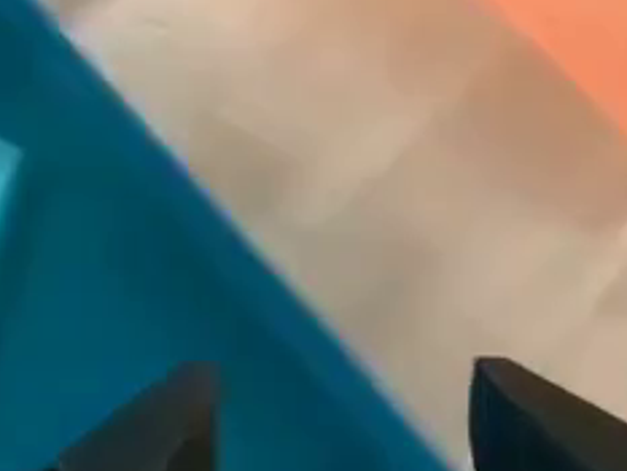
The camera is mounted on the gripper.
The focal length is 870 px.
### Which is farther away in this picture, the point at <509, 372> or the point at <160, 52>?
Of the point at <509, 372> and the point at <160, 52>, the more distant from the viewpoint is the point at <160, 52>.

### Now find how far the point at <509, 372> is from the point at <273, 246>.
Measured point to point, the point at <273, 246> and the point at <509, 372> are 14 centimeters apart.

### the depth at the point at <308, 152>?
The point at <308, 152> lies at roughly 24 centimeters from the camera.

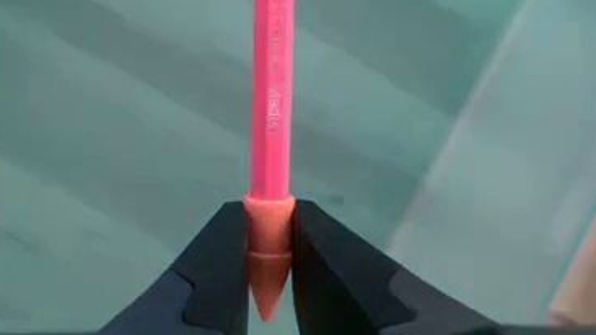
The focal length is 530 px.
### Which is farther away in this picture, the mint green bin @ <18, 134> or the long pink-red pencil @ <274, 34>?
Of the mint green bin @ <18, 134> and the long pink-red pencil @ <274, 34>, the more distant from the viewpoint is the mint green bin.

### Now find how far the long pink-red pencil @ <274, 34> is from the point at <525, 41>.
Measured point to point, the point at <525, 41> and the long pink-red pencil @ <274, 34> are 15 centimeters apart.

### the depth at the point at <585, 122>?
The point at <585, 122> lies at roughly 22 centimeters from the camera.

